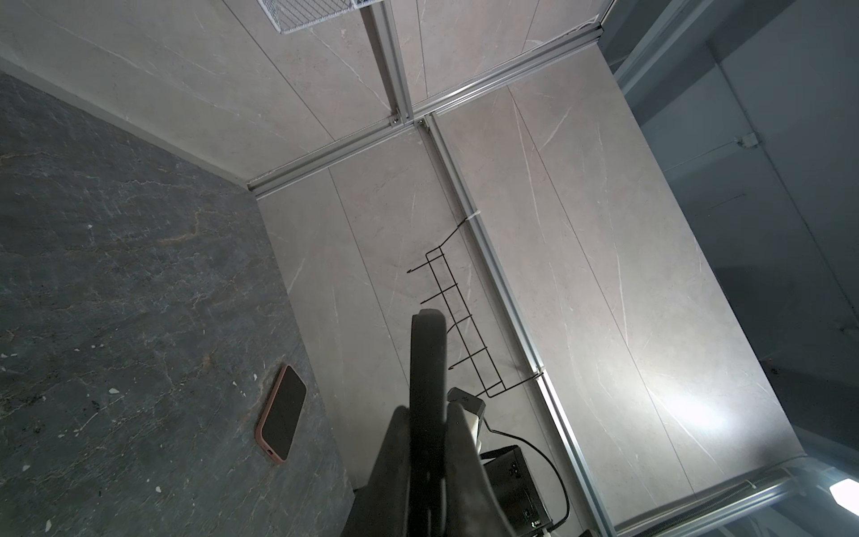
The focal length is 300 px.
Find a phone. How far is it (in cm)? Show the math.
Pixel: (282, 412)
Edge pixels: (268, 454), (294, 370)
Apparent size = √((294 − 268)² + (454 − 370)²) = 88 px
Actual size ≈ 14.9 cm
Depth = focal length × actual size ÷ apparent size = 300 × 14.9 ÷ 88 = 50.8 cm
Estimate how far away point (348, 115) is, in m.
0.685
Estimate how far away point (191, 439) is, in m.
0.359
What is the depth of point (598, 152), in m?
0.734
